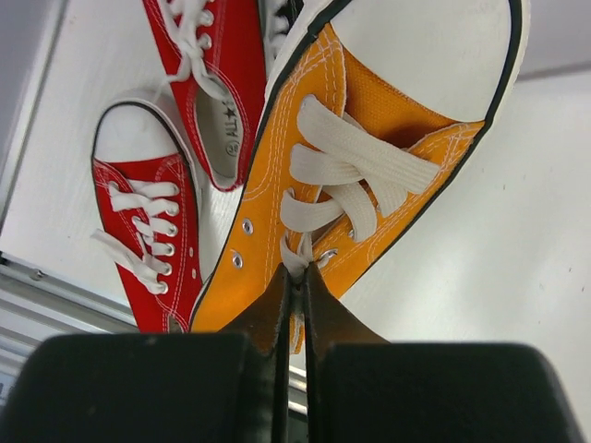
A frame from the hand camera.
1. At what distance from the camera does the spot at pixel column 291, row 97 appear? No need to be exact. Spell it out.
twelve centimetres
2. Find the real distance, not the image one, between the spot at pixel column 388, row 187 and the spot at pixel column 543, row 131. No need to be exact. Spell it out.
twenty-eight centimetres
3. Check: the spot at pixel column 543, row 131 nearer than 20 centimetres to camera?
nope
4. For the log: distance between the spot at pixel column 106, row 55 and the spot at pixel column 43, row 413? No need to be exact. Spell it out.
thirty-three centimetres
